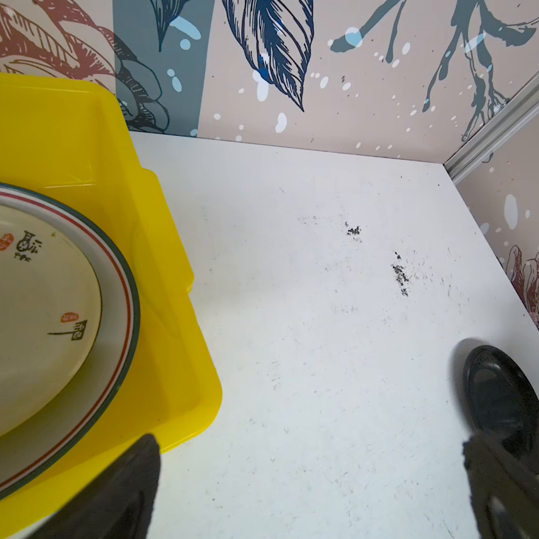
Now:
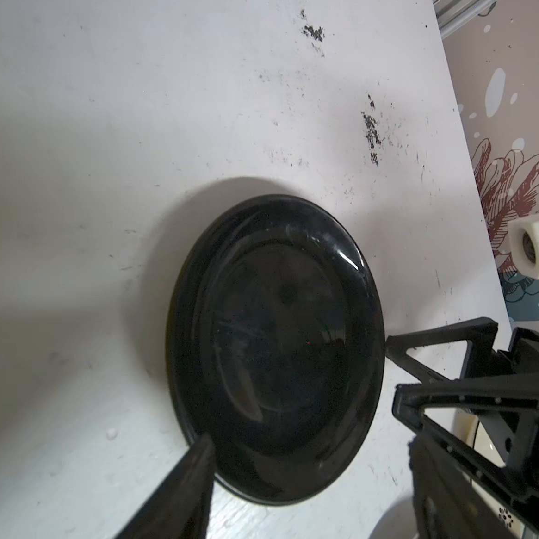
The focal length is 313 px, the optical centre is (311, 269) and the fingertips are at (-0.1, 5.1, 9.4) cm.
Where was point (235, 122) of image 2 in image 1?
[315, 298]
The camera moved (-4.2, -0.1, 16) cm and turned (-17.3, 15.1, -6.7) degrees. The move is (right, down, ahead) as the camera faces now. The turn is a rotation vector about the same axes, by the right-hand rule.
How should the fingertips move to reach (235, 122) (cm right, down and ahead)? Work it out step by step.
Match in image 1: (315, 298)
Lens distortion: small, but non-square pixels can throw off triangulation
Estimated depth ≈ 18.4 cm
Right of the camera ≈ -4.5 cm
Down from the camera ≈ -8.1 cm
Offset = (right, down, depth) - fingertips = (-4.5, -8.1, 18.4) - (-0.1, 5.1, 9.4) = (-4.4, -13.2, 9.0) cm
If I closed now, would that point be between the fingertips? no
